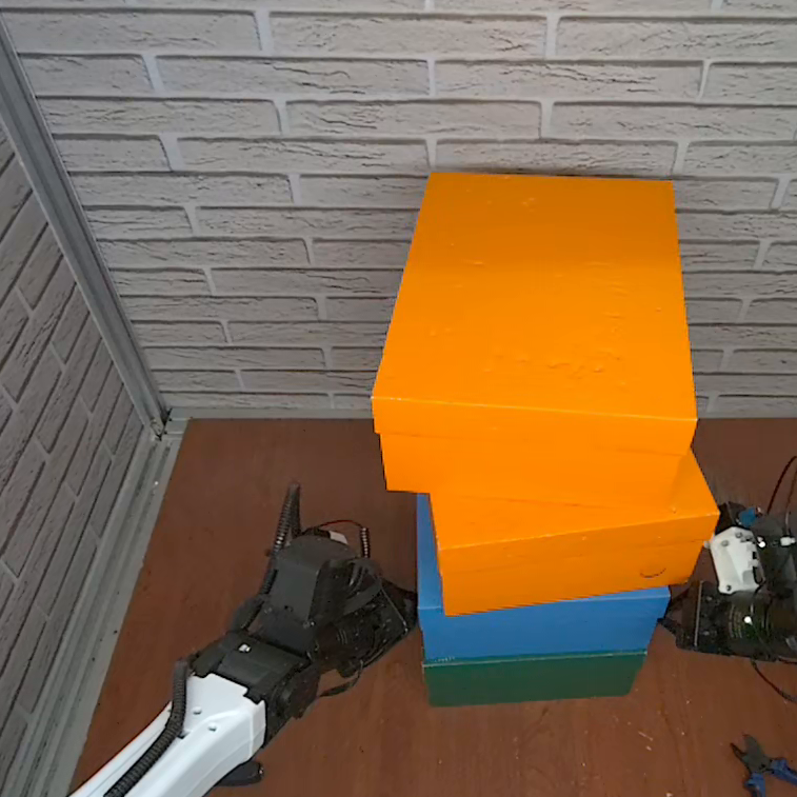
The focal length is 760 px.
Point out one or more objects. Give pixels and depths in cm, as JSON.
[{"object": "blue handled pliers", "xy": [759, 764], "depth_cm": 87.2}]
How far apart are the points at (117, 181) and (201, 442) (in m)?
0.40
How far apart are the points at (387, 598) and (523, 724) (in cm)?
28.8
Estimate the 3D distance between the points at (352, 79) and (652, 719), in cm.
82.8
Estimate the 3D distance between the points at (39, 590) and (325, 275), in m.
0.56
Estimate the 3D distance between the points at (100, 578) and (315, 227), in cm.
58.0
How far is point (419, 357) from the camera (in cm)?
61.8
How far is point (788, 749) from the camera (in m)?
0.90
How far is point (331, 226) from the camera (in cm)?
102.1
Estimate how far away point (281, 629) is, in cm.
63.8
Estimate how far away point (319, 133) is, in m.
0.92
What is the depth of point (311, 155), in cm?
94.1
